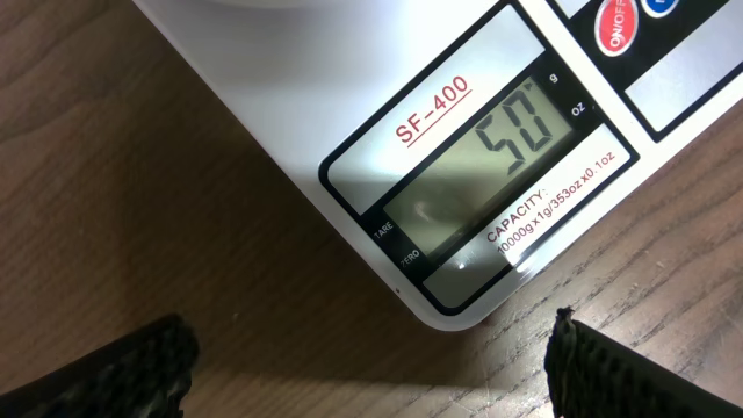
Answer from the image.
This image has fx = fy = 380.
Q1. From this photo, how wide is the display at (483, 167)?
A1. ~20 millimeters

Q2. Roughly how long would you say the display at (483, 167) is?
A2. ~52 millimeters

